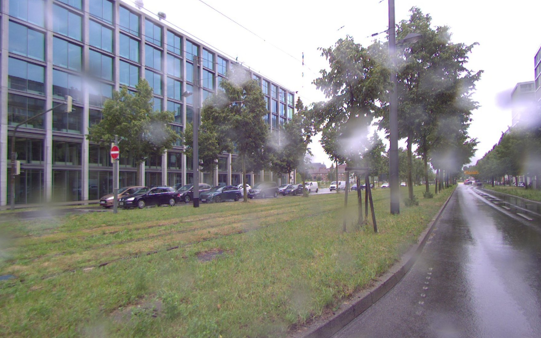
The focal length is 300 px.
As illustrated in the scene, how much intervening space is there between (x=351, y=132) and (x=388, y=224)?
2.75 m

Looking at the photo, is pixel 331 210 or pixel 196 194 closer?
pixel 331 210

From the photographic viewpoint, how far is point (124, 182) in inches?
1689

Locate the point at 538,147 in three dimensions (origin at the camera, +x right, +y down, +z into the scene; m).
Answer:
(26.73, -2.00, 30.44)

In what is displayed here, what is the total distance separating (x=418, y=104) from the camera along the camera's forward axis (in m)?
15.8

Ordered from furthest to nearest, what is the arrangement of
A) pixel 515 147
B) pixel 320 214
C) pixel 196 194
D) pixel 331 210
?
1. pixel 515 147
2. pixel 196 194
3. pixel 331 210
4. pixel 320 214

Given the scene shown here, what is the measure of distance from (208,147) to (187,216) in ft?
77.2

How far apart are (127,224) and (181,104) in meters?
40.8

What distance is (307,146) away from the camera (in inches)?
1193

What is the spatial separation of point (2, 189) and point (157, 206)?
74.8ft

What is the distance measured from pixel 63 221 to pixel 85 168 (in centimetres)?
2829

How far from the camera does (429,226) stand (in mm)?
9312

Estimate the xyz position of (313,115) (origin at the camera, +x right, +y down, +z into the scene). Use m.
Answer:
(1.34, -1.61, 9.40)

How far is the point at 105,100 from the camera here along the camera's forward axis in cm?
2673

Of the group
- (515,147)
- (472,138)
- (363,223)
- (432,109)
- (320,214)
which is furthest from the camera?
(515,147)

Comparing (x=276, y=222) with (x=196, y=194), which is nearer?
(x=276, y=222)

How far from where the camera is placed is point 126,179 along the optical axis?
42987mm

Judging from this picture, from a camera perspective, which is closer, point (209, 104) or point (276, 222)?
point (276, 222)

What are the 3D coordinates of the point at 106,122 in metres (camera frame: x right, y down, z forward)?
(-14.38, -3.92, 26.51)

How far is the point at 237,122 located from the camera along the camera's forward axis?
72.5ft

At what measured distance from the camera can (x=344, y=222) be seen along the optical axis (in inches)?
376

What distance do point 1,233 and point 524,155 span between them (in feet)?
182

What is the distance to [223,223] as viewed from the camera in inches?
382
